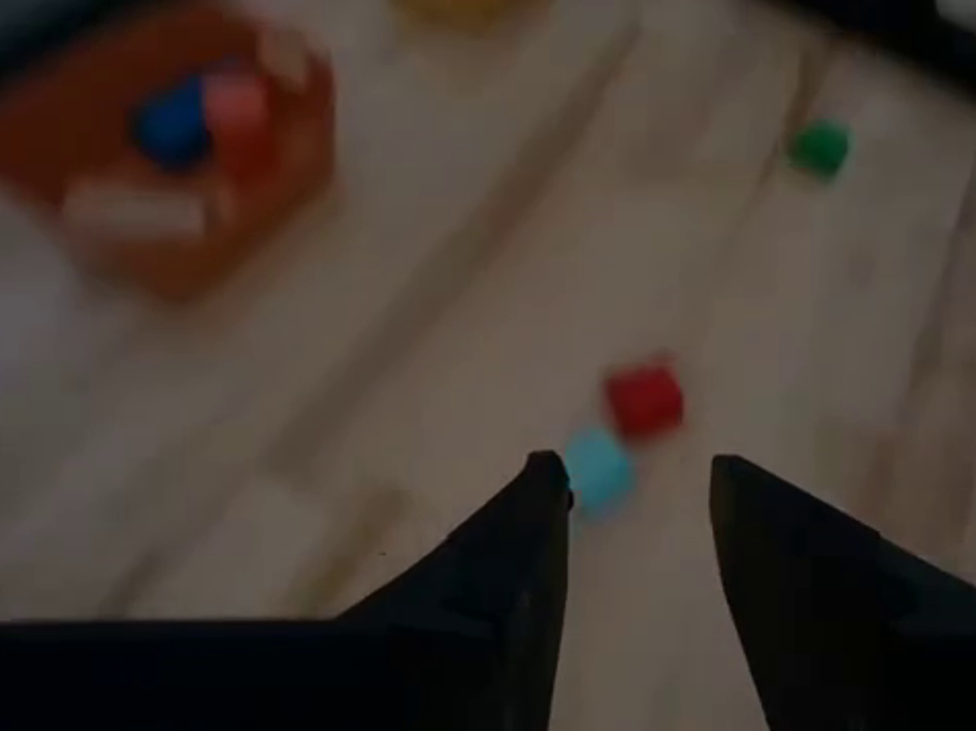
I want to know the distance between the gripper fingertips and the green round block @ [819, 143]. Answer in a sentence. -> Measured at the fingertips, my distance to the green round block @ [819, 143] is 41.8 centimeters.
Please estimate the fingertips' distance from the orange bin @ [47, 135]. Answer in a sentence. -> The orange bin @ [47, 135] lies roughly 36.4 centimeters from the fingertips.
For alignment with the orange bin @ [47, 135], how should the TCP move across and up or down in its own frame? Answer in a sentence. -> The in-plane displacement from the gripper axis to the orange bin @ [47, 135] amounts to 27.0 centimeters left and 5.6 centimeters up.
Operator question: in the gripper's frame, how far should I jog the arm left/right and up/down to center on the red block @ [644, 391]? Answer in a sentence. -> The in-plane displacement from the gripper axis to the red block @ [644, 391] amounts to 1.8 centimeters right and 6.6 centimeters down.
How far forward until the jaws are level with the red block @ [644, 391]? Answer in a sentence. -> Depth-wise, along the approach, the red block @ [644, 391] lies in front of the fingers by 21.3 centimeters.
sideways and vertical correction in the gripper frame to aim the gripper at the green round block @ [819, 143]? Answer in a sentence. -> The sideways and vertical offset from the gripper's axis to the green round block @ [819, 143] is 15.0 centimeters right and 5.0 centimeters up.
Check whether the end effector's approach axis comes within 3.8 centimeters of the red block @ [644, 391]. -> nope
